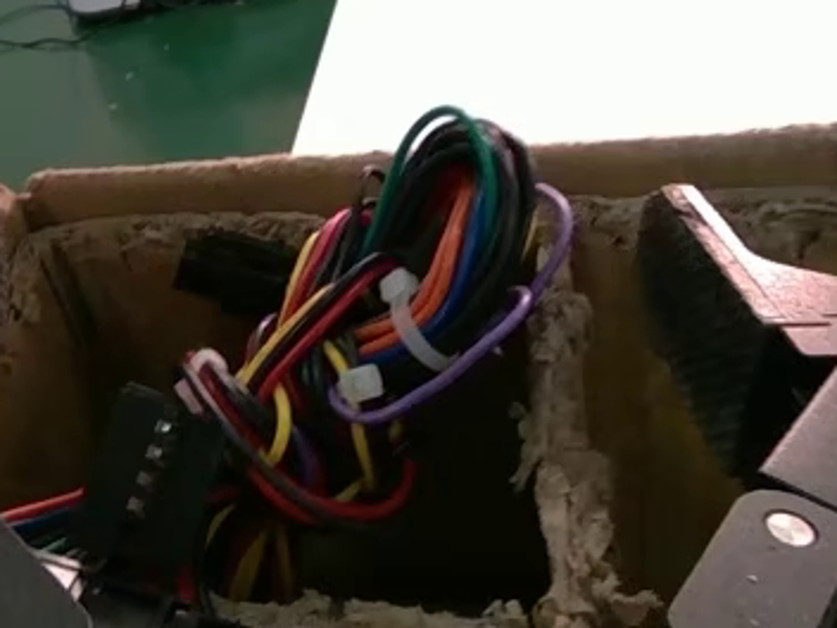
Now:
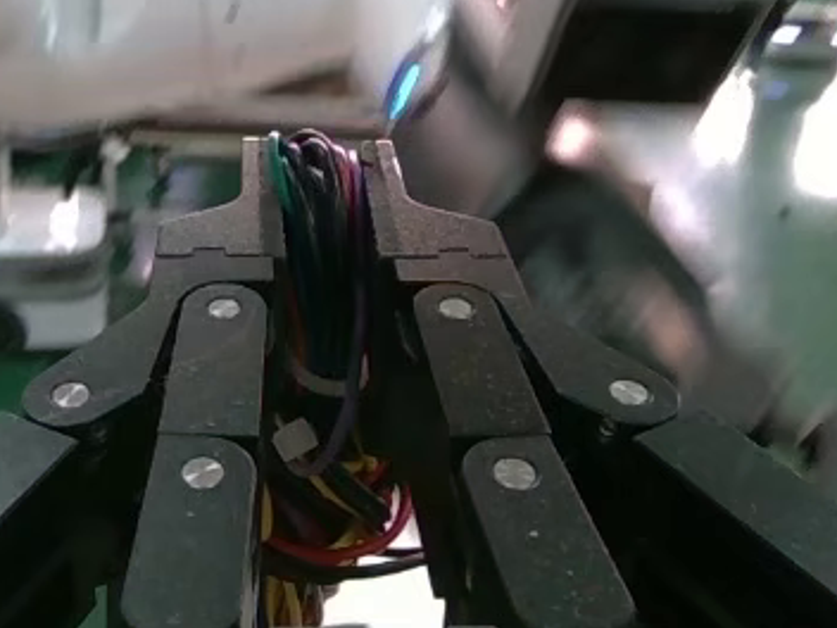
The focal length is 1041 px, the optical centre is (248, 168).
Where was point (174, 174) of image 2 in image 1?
out of view
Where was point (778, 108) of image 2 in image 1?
out of view
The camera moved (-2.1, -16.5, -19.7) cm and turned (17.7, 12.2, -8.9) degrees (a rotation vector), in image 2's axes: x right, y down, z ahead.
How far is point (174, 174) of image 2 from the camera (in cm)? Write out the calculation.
Same point in image 1: out of view, so can't triangulate
Estimated depth ≈ 391.8 cm
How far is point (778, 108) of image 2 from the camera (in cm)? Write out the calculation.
Same point in image 1: out of view, so can't triangulate
Estimated depth ≈ 483.3 cm
